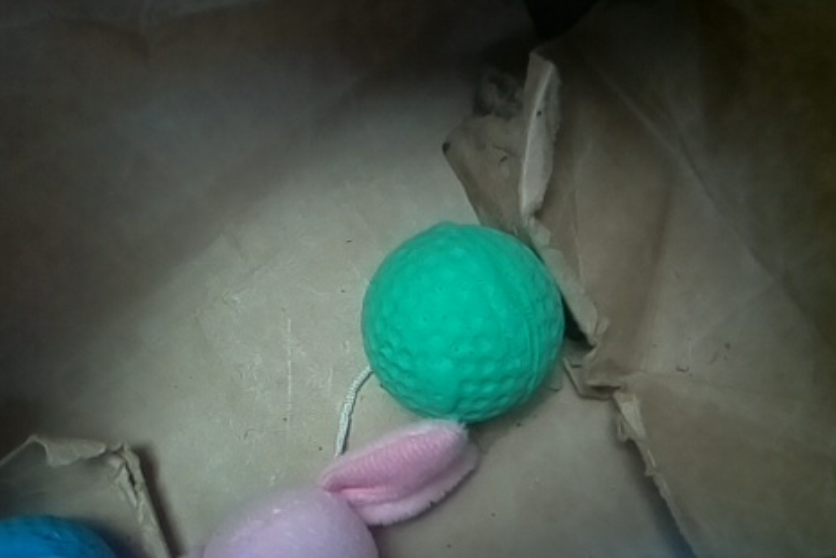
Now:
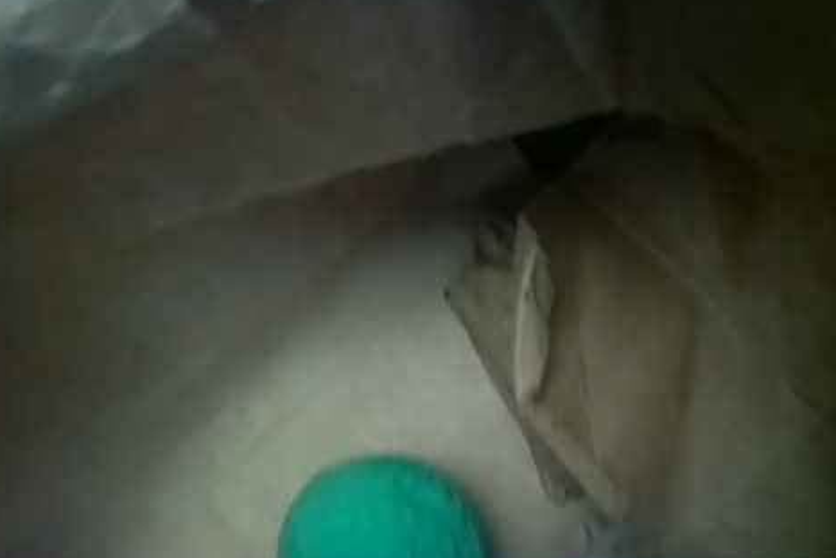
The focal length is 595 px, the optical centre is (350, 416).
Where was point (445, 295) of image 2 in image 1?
[444, 147]
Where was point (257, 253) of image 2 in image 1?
[266, 79]
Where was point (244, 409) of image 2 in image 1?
[239, 240]
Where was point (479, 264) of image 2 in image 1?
[480, 115]
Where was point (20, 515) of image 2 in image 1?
[1, 330]
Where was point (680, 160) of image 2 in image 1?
[674, 26]
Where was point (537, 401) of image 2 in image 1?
[538, 217]
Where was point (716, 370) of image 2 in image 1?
[687, 230]
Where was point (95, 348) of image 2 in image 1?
[98, 153]
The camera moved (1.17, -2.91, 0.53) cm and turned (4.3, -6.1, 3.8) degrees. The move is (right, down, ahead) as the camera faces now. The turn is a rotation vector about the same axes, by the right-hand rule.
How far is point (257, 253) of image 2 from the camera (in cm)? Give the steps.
Match in image 1: (266, 79)
Lens distortion: too large to triangulate
Depth ≈ 13.4 cm
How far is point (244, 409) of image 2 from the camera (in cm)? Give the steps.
Match in image 1: (239, 240)
Lens distortion: small
Corrected for the turn = (239, 240) rotated by (-4.3, 6.1, -3.8) degrees = (295, 295)
Parallax in y = 295 - 409 = -114 px
Pixels from centre = 295 - 416 = -121 px
Depth = (focal length × move down - pixels from centre × move ahead) / parallax = (595 × (-2.91) - (-121) × 0.53) / (-114) = (-1731.45 - (-64.13)) / (-114) = -1667.32 / (-114) = 14.6 cm
